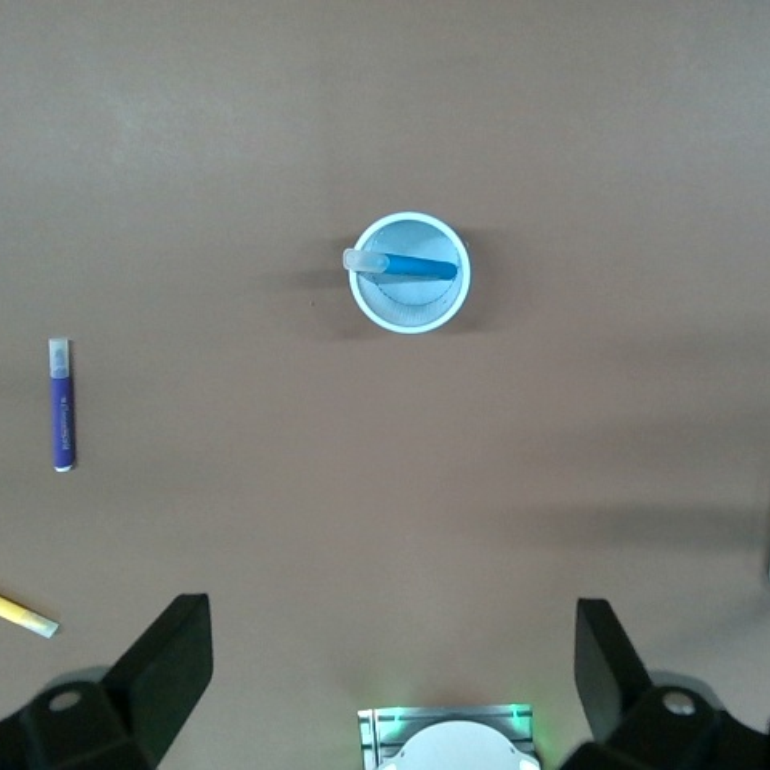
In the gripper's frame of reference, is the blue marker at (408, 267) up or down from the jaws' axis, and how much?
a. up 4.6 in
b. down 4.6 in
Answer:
a. up 4.6 in
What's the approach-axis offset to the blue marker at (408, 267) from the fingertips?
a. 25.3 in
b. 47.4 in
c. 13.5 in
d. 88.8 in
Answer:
c. 13.5 in
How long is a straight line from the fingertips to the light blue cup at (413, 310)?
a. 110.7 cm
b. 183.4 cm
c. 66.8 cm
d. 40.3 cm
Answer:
d. 40.3 cm
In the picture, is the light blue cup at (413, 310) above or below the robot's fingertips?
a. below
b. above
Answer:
b. above
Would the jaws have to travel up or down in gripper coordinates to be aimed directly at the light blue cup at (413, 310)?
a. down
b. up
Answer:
b. up
